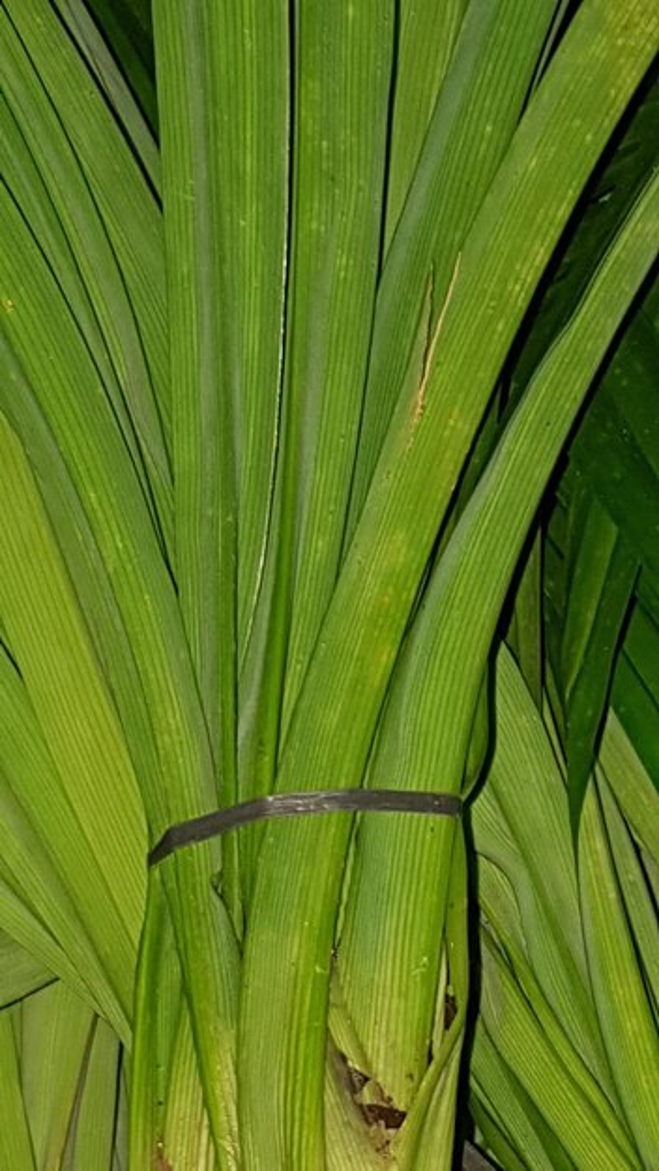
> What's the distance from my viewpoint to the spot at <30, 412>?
77.1 centimeters
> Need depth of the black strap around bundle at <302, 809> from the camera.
71.5 centimeters
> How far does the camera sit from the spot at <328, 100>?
76.4 centimeters
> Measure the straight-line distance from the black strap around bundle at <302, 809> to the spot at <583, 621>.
15.4 centimeters
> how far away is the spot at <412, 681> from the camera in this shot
72.2 centimeters
